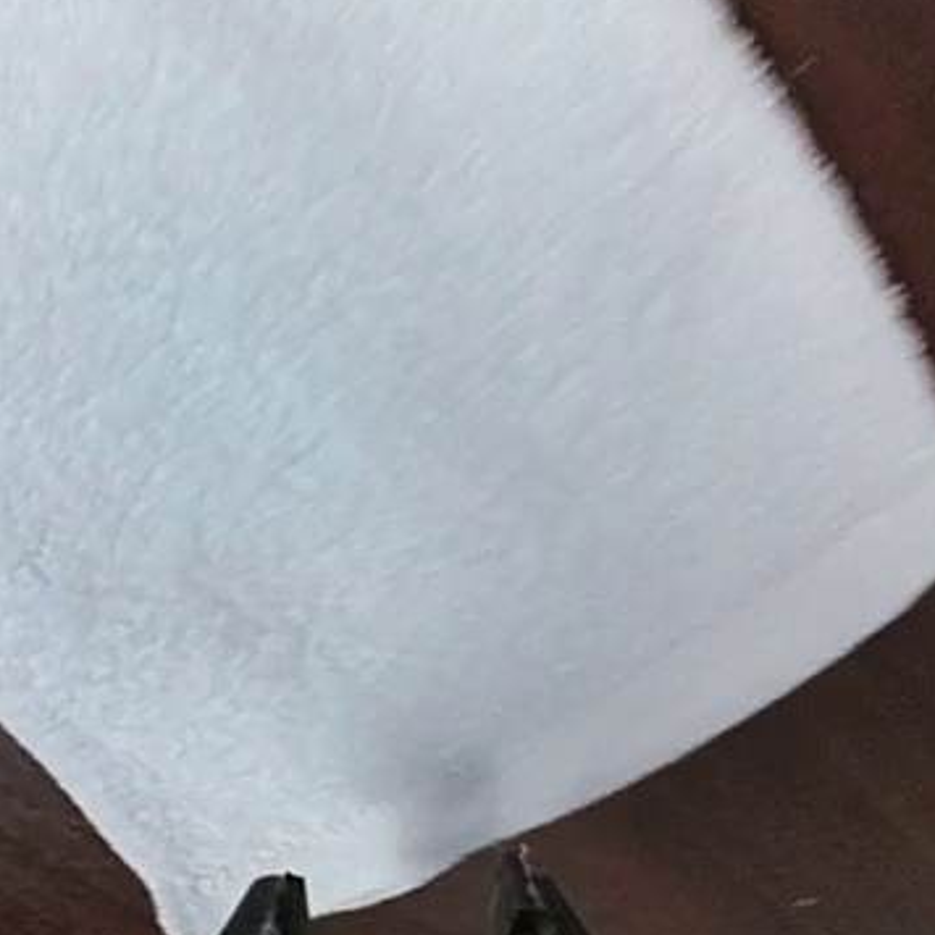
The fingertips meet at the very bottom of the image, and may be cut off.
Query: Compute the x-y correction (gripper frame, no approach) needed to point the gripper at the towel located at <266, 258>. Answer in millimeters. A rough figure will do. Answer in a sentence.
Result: You'd move 16 millimeters to the left and 66 millimeters up.
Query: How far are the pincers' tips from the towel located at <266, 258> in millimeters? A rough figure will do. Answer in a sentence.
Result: The towel located at <266, 258> is 77 millimeters away.
